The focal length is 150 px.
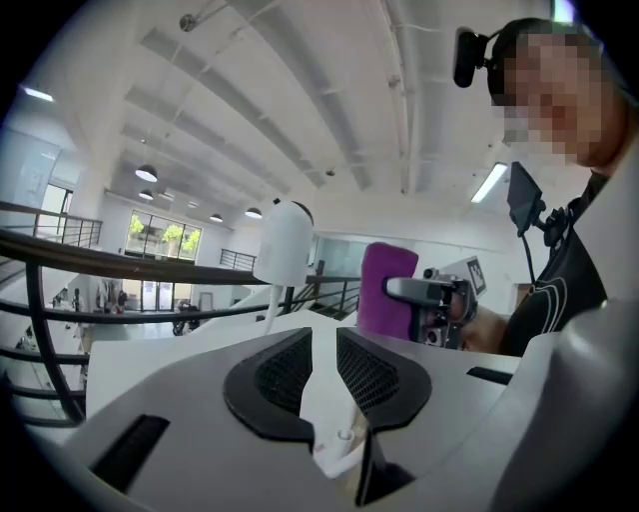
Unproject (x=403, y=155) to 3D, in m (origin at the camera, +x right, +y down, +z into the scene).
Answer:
(1.609, -1.956, 2.503)

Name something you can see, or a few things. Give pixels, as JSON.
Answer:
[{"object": "cloth", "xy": [375, 306]}]

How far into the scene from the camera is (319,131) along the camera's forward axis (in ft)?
8.917

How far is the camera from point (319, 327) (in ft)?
2.939

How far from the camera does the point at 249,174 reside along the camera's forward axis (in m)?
4.571

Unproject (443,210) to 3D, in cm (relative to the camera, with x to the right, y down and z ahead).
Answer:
(323.4, -115.1, 335.1)

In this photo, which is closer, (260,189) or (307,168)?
(307,168)

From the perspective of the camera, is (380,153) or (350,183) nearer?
(380,153)

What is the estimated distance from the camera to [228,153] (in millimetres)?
3407

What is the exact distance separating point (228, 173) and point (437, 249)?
6.946 m

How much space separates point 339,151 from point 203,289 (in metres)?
9.223

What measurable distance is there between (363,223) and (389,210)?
2.819 feet

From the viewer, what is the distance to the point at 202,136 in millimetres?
2644

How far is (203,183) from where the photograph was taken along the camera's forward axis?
16.209 ft

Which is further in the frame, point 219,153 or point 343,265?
point 343,265

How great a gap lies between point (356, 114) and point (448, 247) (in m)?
3.610

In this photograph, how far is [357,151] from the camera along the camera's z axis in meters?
3.010

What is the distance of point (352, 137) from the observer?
2.660 meters
